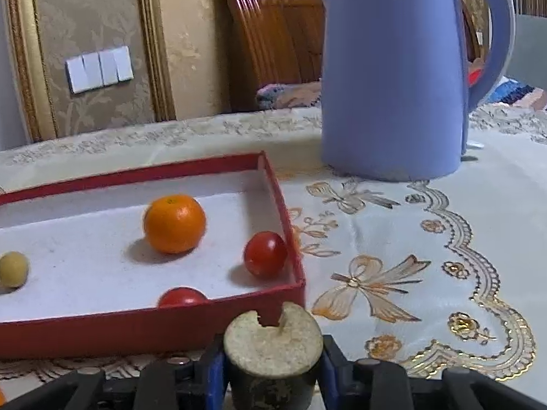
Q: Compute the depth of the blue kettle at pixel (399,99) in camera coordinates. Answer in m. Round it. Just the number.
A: 0.33
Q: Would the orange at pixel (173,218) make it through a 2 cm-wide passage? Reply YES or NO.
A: NO.
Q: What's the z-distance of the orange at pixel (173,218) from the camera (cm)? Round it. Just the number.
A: 26
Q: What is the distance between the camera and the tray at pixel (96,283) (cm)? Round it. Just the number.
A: 25
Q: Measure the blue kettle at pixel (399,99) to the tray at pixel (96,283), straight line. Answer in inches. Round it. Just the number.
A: 11
